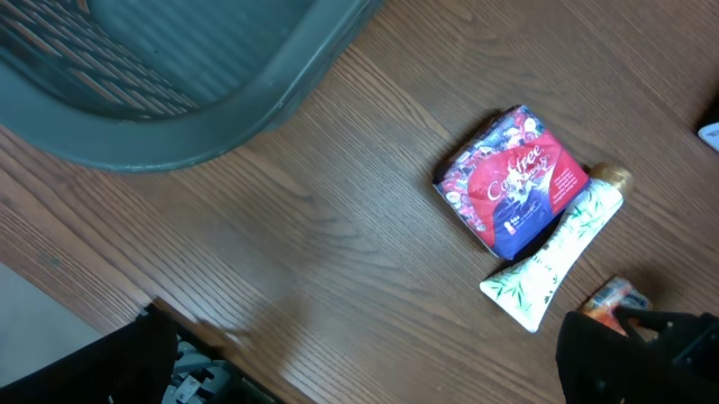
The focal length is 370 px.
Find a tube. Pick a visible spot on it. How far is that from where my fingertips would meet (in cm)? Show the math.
Where the fingertips would meet: pixel (358, 332), depth ≈ 9.5 cm
Tube: pixel (522, 286), depth ≈ 40.2 cm
Forward = object depth − fingertip depth = 40.2 − 9.5 = 30.7 cm
Right of the fingertips ≈ 17.9 cm
Down from the fingertips ≈ 5.9 cm
Straight-line distance = √(forward² + right² + down²) = √(30.7² + 17.9² + 5.9²) = 36.0 cm
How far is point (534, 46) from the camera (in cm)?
43.7
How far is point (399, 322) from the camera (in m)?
0.43
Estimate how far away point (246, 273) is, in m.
0.41
